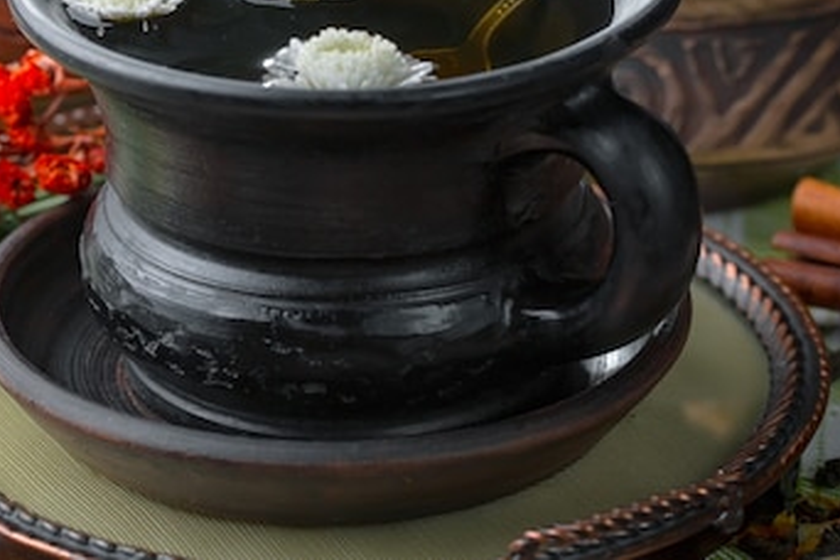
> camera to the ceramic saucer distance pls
Maybe 21.8 inches.
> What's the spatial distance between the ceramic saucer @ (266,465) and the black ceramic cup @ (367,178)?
About 2.1 inches, straight-line.
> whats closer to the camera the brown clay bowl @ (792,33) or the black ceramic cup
Should be the black ceramic cup.
